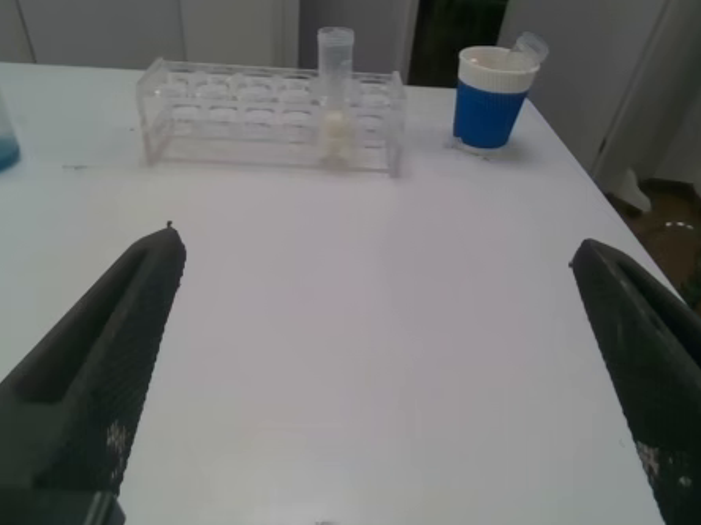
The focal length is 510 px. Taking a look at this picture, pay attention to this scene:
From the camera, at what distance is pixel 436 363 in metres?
0.319

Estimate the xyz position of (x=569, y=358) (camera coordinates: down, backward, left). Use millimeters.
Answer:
(62, -331, -140)

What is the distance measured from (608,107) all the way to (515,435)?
1.556 m

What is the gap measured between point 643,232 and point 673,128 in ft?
1.408

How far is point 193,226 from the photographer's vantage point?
0.407m

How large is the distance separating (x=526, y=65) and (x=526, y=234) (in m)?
0.183

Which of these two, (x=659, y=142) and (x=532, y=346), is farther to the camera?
(x=659, y=142)

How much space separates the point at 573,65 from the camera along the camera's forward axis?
4.996 ft

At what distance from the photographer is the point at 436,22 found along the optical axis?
103.95 inches

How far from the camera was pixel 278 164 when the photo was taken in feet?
1.609

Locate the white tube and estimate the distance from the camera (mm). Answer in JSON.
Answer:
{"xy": [337, 103], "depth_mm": 475}

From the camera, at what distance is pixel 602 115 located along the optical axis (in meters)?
1.587

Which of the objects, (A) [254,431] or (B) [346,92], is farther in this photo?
(B) [346,92]

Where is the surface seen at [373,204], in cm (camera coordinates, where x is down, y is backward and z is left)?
(-5.1, -45.2, -2.0)

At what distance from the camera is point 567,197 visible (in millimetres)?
488

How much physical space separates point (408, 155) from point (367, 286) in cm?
20.9

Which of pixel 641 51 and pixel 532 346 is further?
pixel 641 51

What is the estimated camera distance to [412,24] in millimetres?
1183
